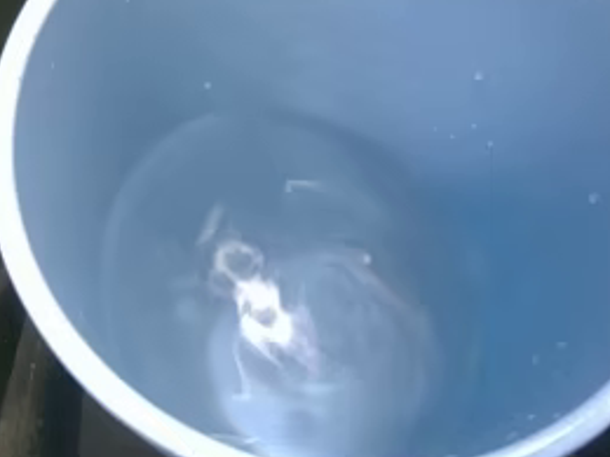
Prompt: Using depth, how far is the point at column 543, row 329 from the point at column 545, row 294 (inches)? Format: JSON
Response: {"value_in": 0.2}

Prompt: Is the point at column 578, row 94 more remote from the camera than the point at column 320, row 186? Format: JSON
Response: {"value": false}

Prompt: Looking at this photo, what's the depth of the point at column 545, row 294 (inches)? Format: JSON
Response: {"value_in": 4.4}

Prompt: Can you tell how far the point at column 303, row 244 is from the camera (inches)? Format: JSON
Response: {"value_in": 5.4}

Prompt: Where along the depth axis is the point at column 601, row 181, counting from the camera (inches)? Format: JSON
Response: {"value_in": 4.0}

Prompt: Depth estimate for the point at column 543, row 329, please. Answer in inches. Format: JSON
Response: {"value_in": 4.4}

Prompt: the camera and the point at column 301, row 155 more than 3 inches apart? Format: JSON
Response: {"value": true}

